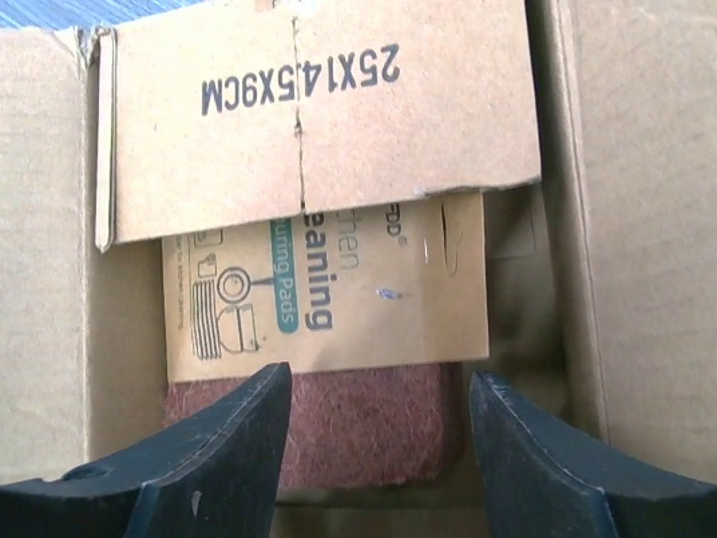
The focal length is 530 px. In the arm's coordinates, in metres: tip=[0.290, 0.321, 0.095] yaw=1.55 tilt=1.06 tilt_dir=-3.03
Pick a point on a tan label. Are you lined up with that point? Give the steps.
Tan label: at (405, 315)
Where the gripper would land if lowered straight down: (391, 386)
Gap right in the picture ~ 0.005 m
Gap up in the picture ~ 0.022 m
Picture right, in the arm's axes = (cos(yaw), sin(yaw)) = (cos(1.55), sin(1.55)) = (0.021, 1.000)
Picture up, in the arm's axes = (-sin(yaw), cos(yaw)) = (-1.000, 0.021)
Move = gap right * picture right + gap up * picture up = 0.005 * (0.021, 1.000) + 0.022 * (-1.000, 0.021) = (-0.022, 0.005) m
Goal = tip + move = (0.290, 0.321) + (-0.022, 0.005) = (0.268, 0.326) m
Distance to move = sqrt((-0.022)**2 + 0.005**2) = 0.023 m
Lined up (within 0.02 m)? 0.023 >= 0.02, so no
